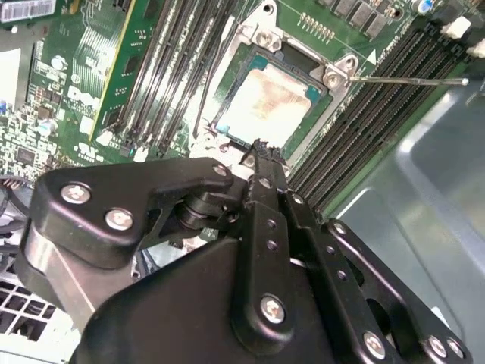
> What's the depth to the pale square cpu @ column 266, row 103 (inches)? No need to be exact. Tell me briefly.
The pale square cpu @ column 266, row 103 appears at a camera distance of 7 in.
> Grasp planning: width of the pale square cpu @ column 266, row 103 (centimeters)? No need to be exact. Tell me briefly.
The width of the pale square cpu @ column 266, row 103 is 4 cm.
